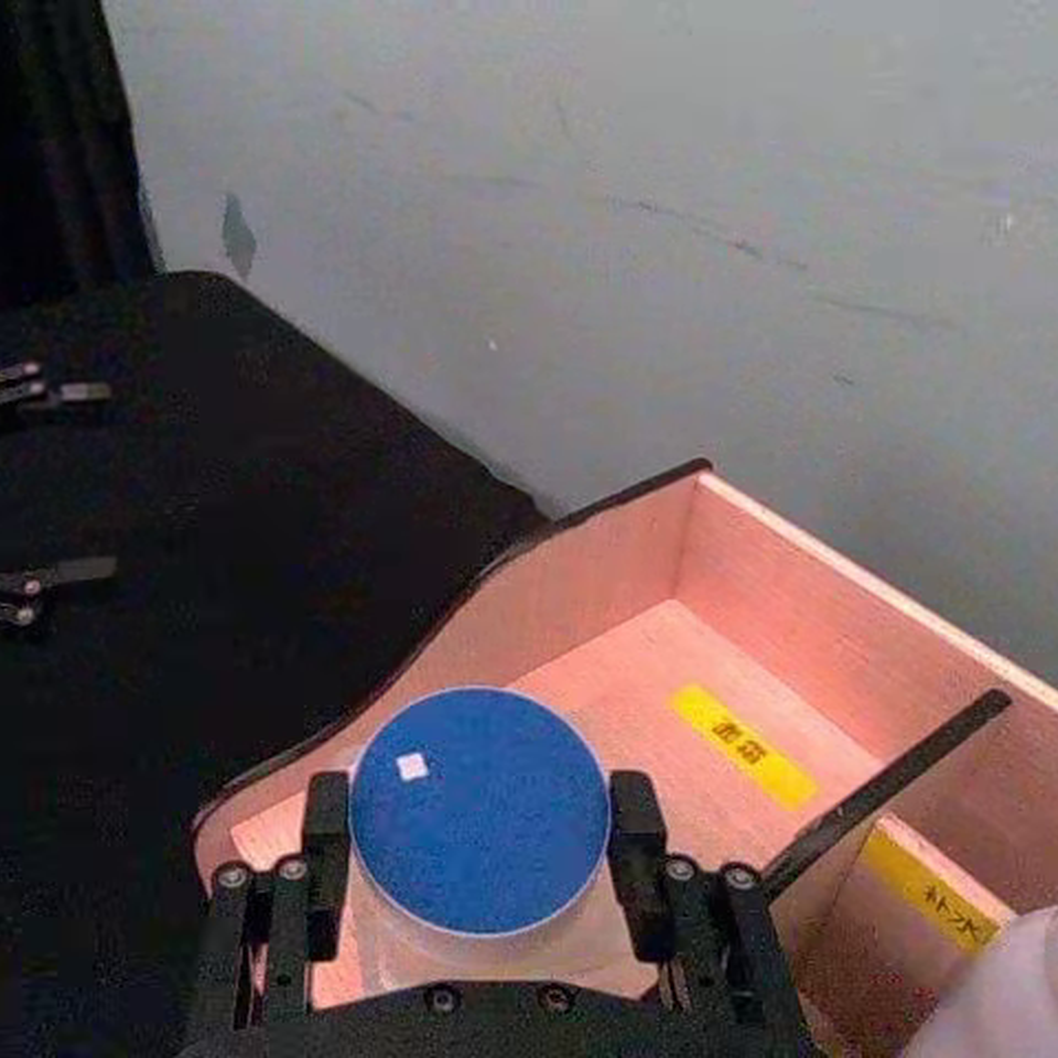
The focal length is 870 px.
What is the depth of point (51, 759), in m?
0.37
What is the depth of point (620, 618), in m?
0.30
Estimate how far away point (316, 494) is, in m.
0.51
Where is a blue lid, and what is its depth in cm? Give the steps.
Location: (479, 807)
Endpoints: (369, 742), (590, 880)
Apparent span = sqrt((590 - 369)**2 + (880 - 742)**2) = 261 px
Physical span ~ 4.5 cm
Distance = focal length * physical span / apparent span = 870 * 4.5 / 261 = 15.0 cm
